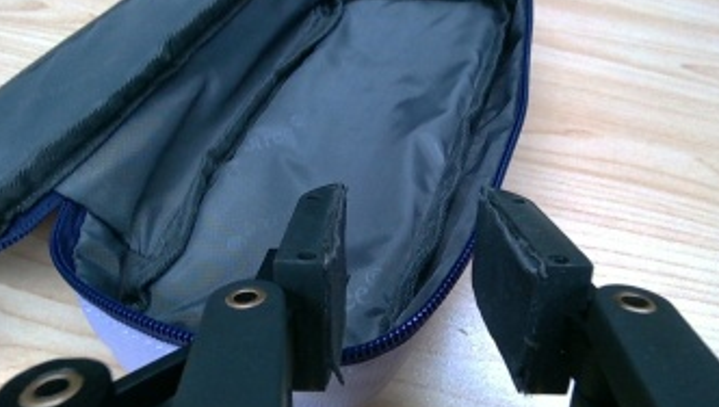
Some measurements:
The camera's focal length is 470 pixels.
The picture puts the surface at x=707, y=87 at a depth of 21.7 cm.
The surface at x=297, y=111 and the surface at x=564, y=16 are 15.8 cm apart.
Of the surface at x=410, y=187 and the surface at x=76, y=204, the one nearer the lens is the surface at x=76, y=204.
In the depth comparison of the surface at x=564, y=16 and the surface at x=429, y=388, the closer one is the surface at x=429, y=388.
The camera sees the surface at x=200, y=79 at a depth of 18.4 cm.
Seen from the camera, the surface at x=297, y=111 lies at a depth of 20.4 cm.
